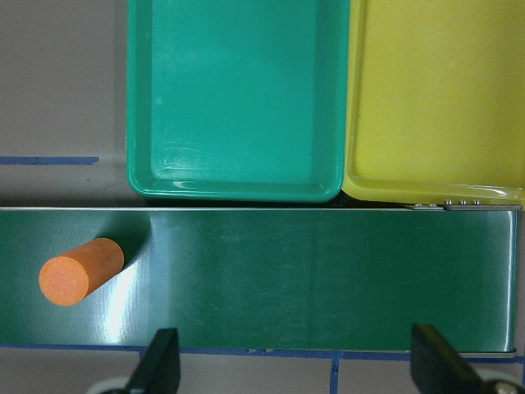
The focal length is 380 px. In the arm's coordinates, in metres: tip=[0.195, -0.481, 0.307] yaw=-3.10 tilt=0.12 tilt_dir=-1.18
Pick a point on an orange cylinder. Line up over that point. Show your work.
Orange cylinder: pixel (74, 274)
Where the gripper would land: (286, 251)
Error right in the picture ~ -0.184 m
Error up in the picture ~ -0.006 m
Picture right, in the arm's axes = (cos(yaw), sin(yaw)) = (cos(-3.10), sin(-3.10)) = (-0.999, -0.042)
Picture up, in the arm's axes = (-sin(yaw), cos(yaw)) = (0.042, -0.999)
Move = error right * picture right + error up * picture up = -0.184 * (-0.999, -0.042) + (-0.006) * (0.042, -0.999) = (0.184, 0.014) m
New position = tip + move = (0.195, -0.481) + (0.184, 0.014) = (0.379, -0.467) m
Length of the move = sqrt(0.184**2 + 0.014**2) = 0.185 m
Lined up before moving (within 0.02 m)? 0.185 >= 0.02, so no
